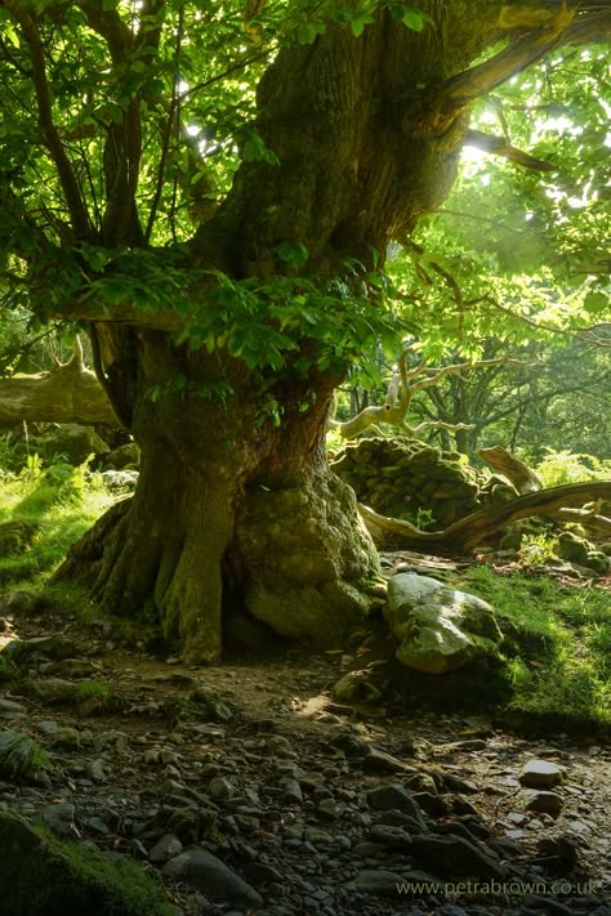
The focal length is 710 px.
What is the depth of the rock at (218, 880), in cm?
260.0
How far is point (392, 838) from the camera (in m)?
3.13
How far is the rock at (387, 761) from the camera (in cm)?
411.7
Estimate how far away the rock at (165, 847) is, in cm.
273.4
